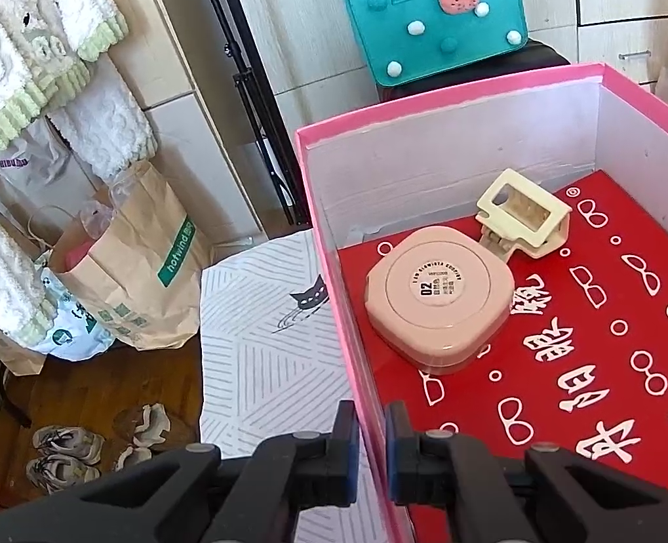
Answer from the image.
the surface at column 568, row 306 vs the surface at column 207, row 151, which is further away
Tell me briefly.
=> My answer is the surface at column 207, row 151.
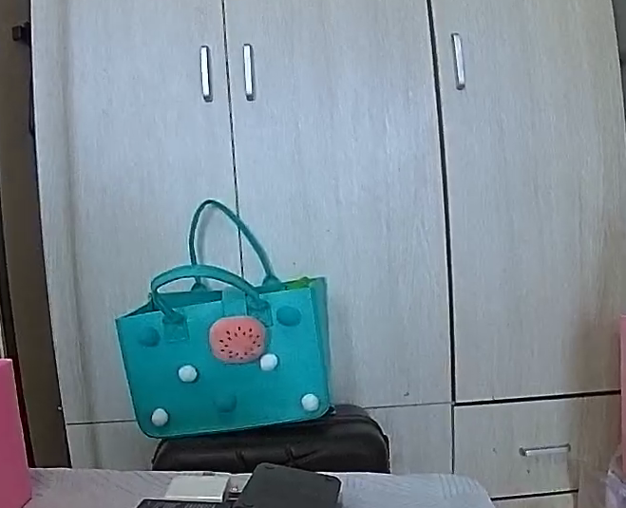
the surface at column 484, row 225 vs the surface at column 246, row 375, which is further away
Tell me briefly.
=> My answer is the surface at column 484, row 225.
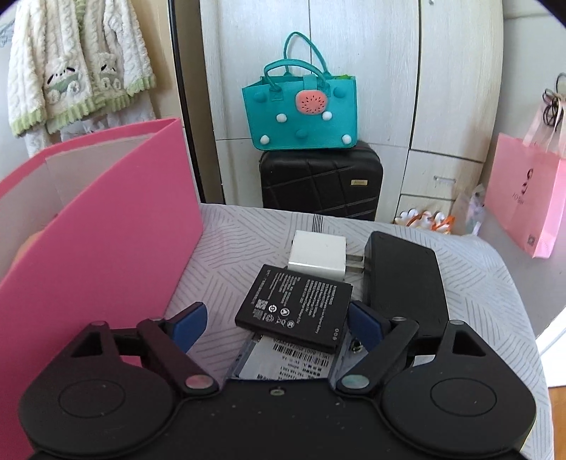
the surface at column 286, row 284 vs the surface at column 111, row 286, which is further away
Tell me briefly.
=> My answer is the surface at column 286, row 284.
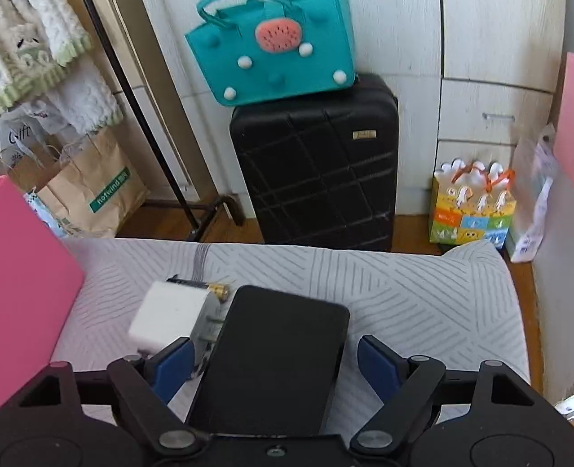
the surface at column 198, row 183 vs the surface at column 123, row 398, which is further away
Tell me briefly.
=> My answer is the surface at column 198, row 183.
